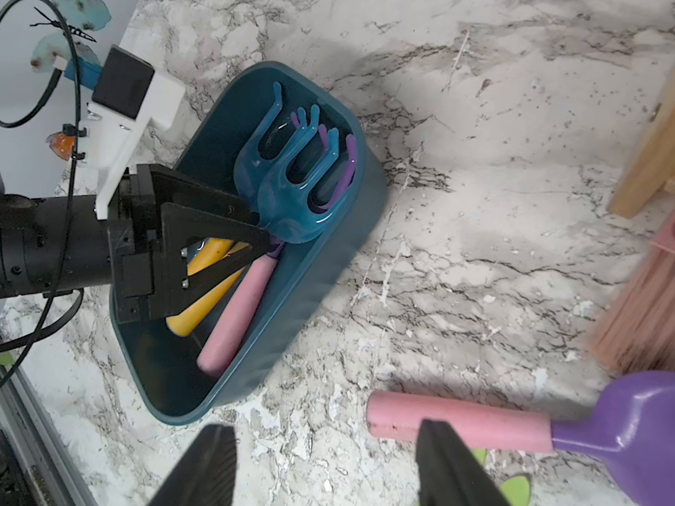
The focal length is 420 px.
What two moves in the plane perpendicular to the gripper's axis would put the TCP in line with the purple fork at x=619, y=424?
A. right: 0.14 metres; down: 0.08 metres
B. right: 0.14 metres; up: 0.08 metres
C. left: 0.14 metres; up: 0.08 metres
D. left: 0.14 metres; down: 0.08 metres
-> A. right: 0.14 metres; down: 0.08 metres
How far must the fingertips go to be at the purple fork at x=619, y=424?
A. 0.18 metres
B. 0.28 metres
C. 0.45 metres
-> A. 0.18 metres
